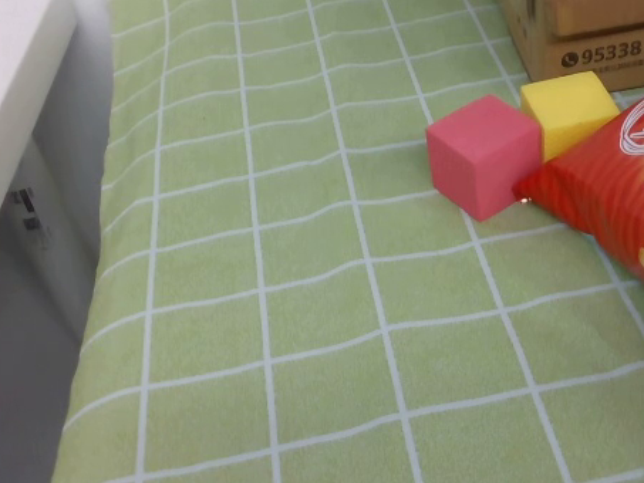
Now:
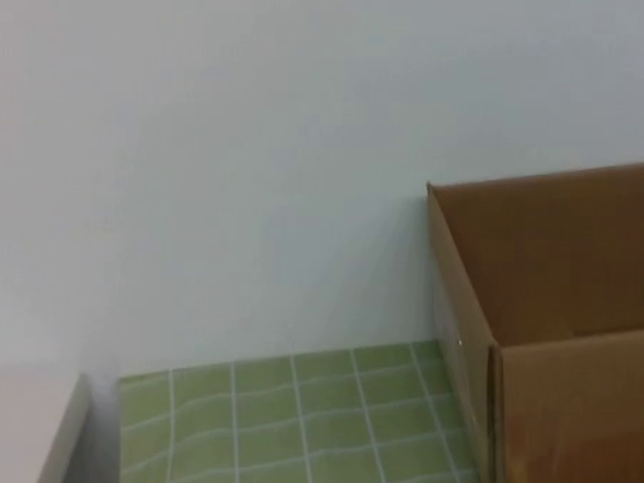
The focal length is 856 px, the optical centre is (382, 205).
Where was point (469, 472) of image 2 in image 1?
[504, 40]
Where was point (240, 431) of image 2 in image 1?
[242, 24]
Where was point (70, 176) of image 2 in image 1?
out of view
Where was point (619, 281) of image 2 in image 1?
out of view
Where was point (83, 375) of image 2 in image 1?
out of view
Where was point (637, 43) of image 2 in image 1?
out of view
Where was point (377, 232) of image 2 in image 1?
out of view
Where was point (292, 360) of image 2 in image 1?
out of view
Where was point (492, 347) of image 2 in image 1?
out of view
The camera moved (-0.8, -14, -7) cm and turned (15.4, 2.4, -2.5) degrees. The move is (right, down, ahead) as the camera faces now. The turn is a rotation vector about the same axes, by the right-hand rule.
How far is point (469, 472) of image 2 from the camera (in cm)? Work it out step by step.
Same point in image 1: (504, 40)
Lens distortion: small
With the camera's turn undone = (504, 40) rotated by (-15.4, -2.4, 2.5) degrees = (468, 277)
Parallax in y = 277 - 472 = -195 px
Pixels from centre = 277 - 205 = 72 px
Depth = (focal length × move down - pixels from centre × move ahead) / parallax = (856 × (-14) - 72 × (-7)) / (-195) = (-11984 - (-504)) / (-195) = -11480 / (-195) = 58.9 cm
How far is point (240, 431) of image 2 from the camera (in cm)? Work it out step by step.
Same point in image 1: (242, 24)
Lens distortion: small
With the camera's turn undone = (242, 24) rotated by (-15.4, -2.4, 2.5) degrees = (211, 250)
Parallax in y = 250 - 431 = -181 px
Pixels from centre = 250 - 205 = 45 px
Depth = (focal length × move down - pixels from centre × move ahead) / parallax = (856 × (-14) - 45 × (-7)) / (-181) = (-11984 - (-315)) / (-181) = -11669 / (-181) = 64.5 cm
